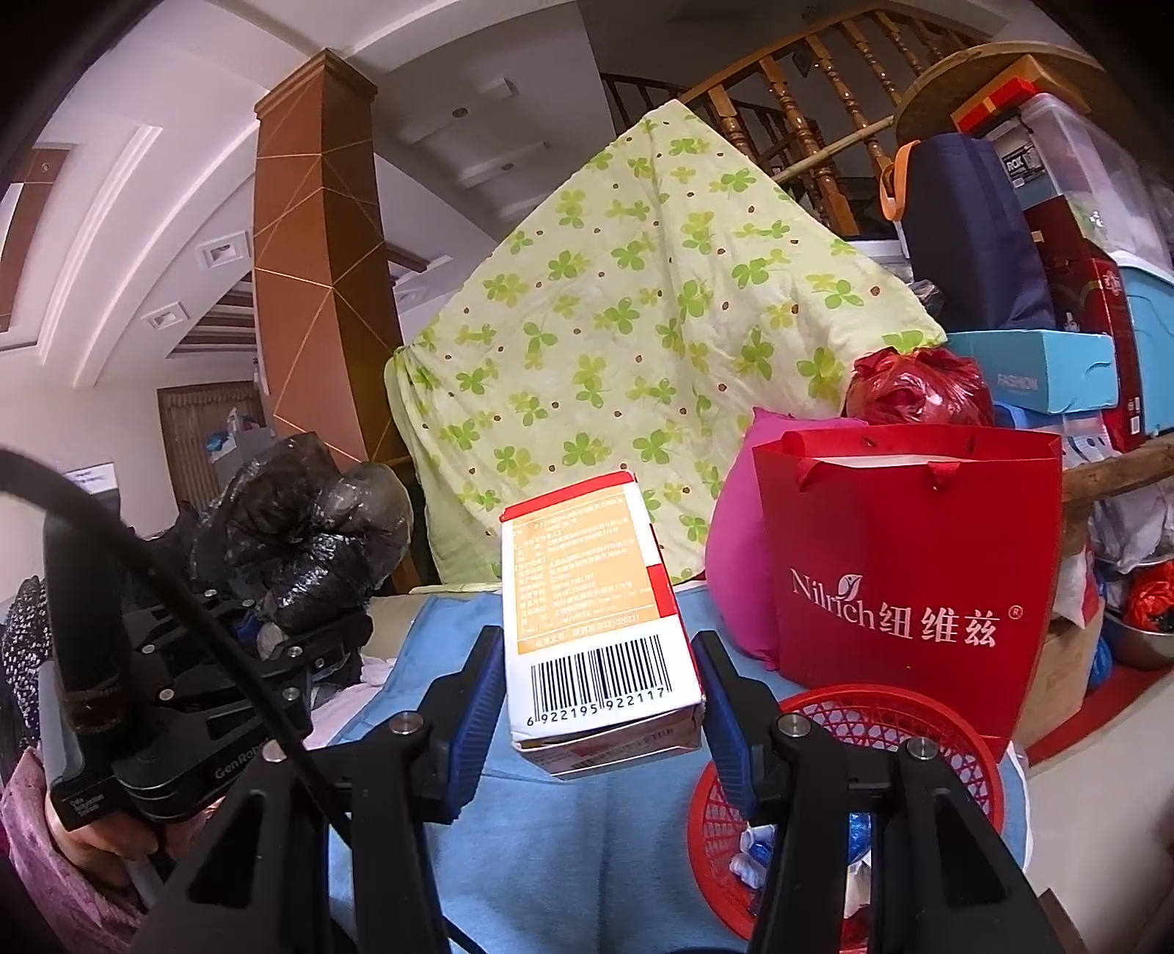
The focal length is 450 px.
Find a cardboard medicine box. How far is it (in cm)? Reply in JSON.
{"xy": [595, 617], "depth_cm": 10.8}
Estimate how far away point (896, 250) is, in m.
0.970
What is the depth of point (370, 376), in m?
1.237
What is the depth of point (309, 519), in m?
0.178
